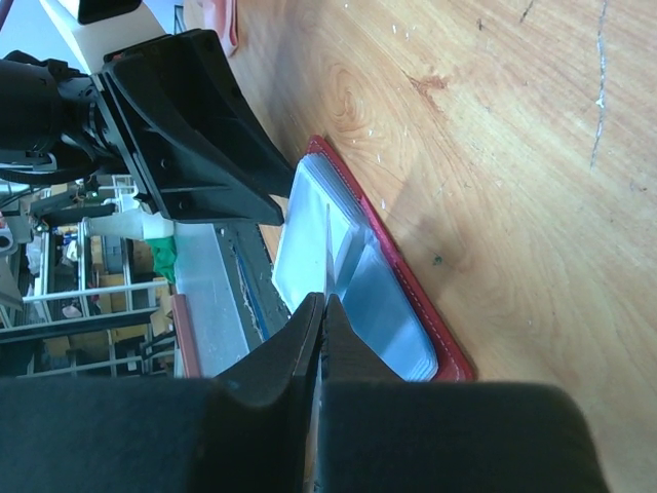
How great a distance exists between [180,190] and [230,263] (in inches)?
8.41

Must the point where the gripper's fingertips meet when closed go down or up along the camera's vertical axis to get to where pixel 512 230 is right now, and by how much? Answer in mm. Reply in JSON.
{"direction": "up", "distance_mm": 24}

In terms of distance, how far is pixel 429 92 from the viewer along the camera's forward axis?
16.6 centimetres

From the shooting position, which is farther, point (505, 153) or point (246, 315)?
point (246, 315)

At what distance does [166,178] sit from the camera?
0.27m

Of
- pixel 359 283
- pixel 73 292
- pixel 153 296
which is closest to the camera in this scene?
pixel 359 283

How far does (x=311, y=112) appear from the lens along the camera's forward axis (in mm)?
267

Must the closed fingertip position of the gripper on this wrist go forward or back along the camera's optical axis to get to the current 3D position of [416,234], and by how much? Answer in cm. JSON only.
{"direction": "forward", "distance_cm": 3.2}

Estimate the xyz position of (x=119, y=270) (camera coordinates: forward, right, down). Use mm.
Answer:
(4599, -2152, 249)

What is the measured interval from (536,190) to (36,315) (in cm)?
528.0

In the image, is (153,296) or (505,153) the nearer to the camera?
(505,153)

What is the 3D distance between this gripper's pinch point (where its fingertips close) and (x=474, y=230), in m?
0.06

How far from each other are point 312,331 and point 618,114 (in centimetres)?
9.0

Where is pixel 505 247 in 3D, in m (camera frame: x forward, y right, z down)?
(0.139, 0.056, 0.000)

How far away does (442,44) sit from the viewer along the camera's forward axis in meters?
0.16

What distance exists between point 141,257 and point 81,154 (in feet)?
15.93

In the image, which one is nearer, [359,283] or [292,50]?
[359,283]

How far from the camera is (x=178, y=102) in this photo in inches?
10.93

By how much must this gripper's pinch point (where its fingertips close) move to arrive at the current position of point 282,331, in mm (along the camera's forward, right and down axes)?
(-43, -9, 2)

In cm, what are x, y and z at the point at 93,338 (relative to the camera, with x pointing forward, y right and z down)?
(484.1, -254.3, 99.7)

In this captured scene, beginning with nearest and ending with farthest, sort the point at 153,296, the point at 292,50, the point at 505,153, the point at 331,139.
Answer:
the point at 505,153
the point at 331,139
the point at 292,50
the point at 153,296

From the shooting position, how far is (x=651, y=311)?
10.0 cm

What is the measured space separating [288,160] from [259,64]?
9.9 centimetres

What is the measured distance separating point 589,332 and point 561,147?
5.0 centimetres

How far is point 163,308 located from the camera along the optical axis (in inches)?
181.63

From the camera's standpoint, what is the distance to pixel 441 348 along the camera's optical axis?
6.51 inches

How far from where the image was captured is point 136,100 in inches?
9.37
